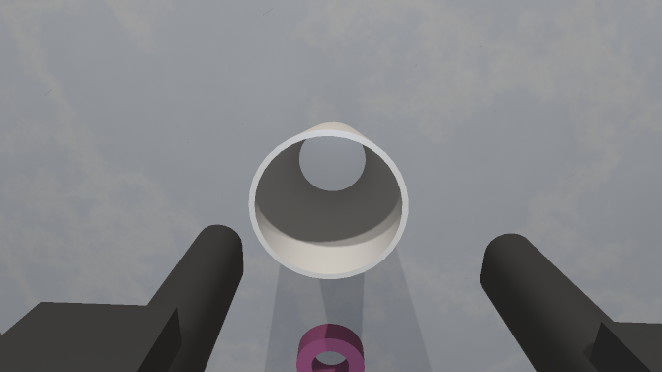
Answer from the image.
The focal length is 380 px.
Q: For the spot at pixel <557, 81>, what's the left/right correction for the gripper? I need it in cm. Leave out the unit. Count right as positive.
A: 14.8
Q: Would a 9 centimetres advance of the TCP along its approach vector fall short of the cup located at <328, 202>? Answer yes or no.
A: Yes.
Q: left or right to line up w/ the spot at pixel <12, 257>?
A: left
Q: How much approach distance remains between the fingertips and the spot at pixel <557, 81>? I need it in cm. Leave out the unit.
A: 18.3
